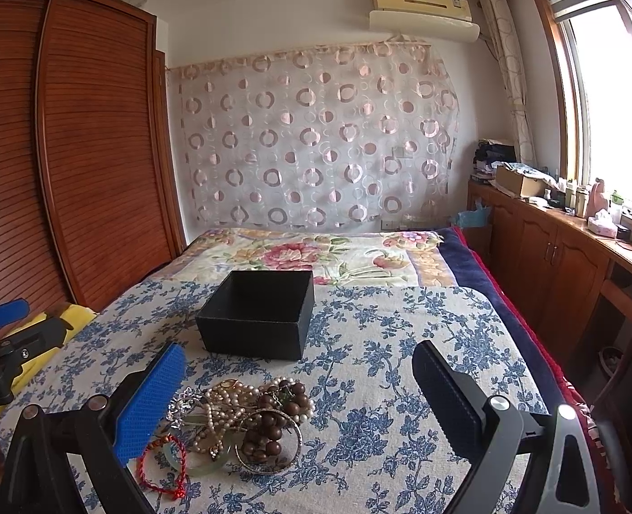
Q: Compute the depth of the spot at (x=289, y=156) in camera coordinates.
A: approx. 207.4 centimeters
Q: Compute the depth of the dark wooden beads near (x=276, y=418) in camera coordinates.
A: approx. 21.4 centimeters
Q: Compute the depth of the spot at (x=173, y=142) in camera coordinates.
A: approx. 206.5 centimeters
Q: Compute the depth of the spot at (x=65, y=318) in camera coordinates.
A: approx. 49.0 centimeters
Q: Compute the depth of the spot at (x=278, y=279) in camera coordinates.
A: approx. 40.6 centimeters
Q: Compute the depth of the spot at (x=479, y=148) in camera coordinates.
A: approx. 181.5 centimeters
